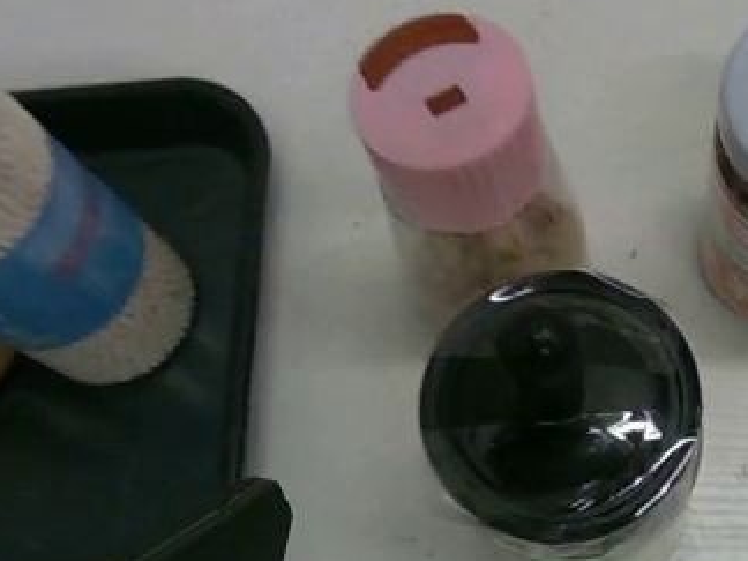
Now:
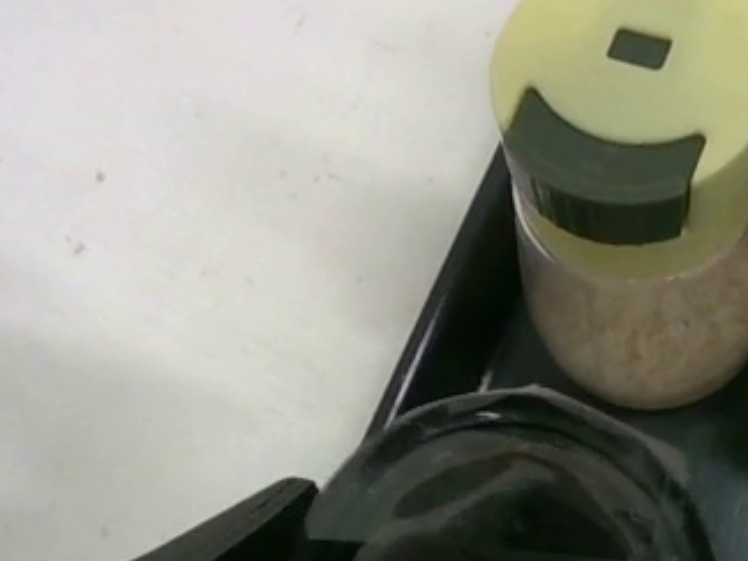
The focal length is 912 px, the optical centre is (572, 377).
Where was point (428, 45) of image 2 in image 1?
out of view
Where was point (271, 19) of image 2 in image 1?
out of view
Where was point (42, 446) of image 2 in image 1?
out of view
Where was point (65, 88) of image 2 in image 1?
out of view
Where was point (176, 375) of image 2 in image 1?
out of view
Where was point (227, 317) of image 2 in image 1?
out of view
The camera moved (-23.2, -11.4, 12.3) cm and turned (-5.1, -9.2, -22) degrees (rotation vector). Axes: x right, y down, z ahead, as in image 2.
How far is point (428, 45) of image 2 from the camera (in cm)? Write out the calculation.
In image 1: out of view, so can't triangulate
Depth ≈ 27.7 cm
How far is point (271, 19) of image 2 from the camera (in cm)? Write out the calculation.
In image 1: out of view, so can't triangulate
Depth ≈ 28.7 cm
